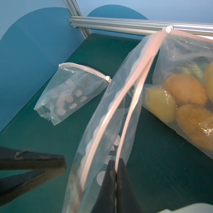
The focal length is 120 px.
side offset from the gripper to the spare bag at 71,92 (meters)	left by 0.139
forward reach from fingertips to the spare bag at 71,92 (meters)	0.301
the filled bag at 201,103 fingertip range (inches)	8.5
